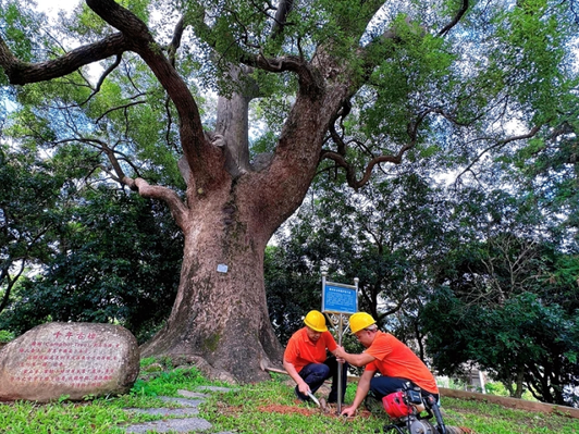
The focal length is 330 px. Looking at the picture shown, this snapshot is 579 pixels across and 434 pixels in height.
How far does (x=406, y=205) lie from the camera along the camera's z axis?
9979 mm

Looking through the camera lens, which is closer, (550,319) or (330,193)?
(550,319)

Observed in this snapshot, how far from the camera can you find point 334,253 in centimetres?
1015

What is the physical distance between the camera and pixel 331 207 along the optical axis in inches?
421

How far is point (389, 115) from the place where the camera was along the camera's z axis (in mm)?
7135

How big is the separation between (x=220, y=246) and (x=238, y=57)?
313 cm

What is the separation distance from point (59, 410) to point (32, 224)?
760cm

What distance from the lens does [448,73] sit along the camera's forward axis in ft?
21.0

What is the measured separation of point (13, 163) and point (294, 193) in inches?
312

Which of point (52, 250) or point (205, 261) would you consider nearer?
point (205, 261)

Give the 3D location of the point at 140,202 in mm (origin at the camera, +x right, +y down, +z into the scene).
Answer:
(-4361, -405, 9390)

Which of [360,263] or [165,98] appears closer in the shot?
[165,98]

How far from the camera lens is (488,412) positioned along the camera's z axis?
472 cm

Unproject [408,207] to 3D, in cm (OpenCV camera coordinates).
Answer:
(352, -27, 991)

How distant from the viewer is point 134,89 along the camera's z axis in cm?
1017

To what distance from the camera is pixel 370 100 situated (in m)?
8.82

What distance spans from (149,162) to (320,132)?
658 cm

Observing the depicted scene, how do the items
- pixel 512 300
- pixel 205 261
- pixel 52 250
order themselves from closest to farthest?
1. pixel 205 261
2. pixel 512 300
3. pixel 52 250

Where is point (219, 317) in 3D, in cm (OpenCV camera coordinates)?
(-115, 163, 519)

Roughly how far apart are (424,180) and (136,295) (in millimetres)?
8786

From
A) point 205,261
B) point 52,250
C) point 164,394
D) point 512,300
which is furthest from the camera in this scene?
point 52,250

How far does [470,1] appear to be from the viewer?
8166 mm

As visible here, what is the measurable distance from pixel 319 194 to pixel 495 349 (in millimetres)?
6553
